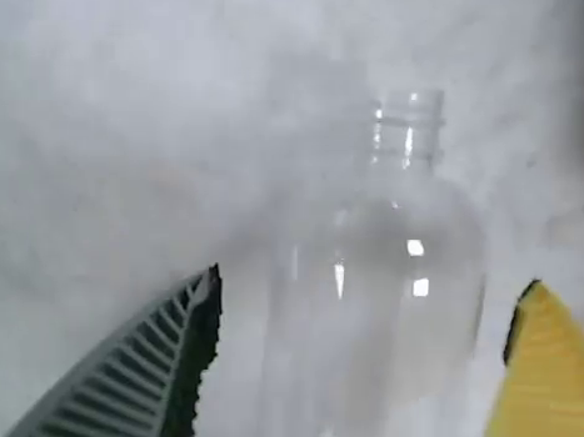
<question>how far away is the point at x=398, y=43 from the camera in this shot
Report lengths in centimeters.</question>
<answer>12.7</answer>
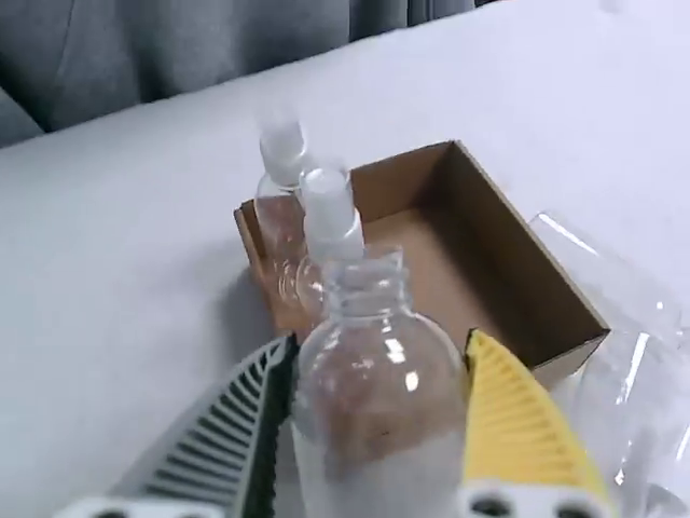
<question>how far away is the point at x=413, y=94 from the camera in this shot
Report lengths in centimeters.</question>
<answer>44.2</answer>
